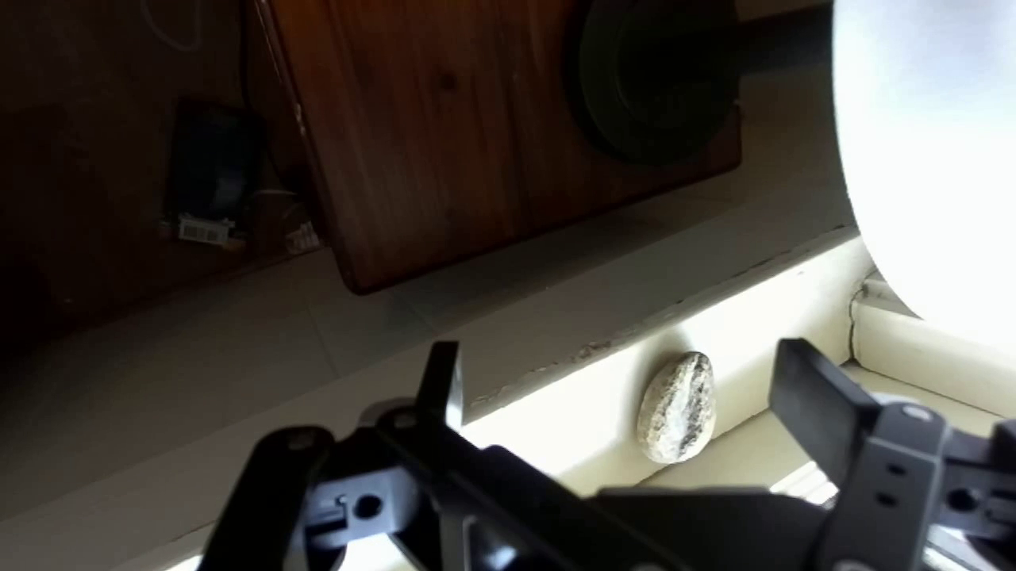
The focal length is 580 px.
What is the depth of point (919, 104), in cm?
16.6
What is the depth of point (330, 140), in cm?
38.6
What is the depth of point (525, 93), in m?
0.438
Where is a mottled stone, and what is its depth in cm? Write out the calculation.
Pixel: (675, 423)
Edge pixels: (640, 408), (714, 408)
Apparent size = 714 − 640 = 74 px
Physical size ≈ 3.6 cm
Distance from the camera = focal length × physical size ÷ apparent size = 580 × 3.6 ÷ 74 = 28.2 cm
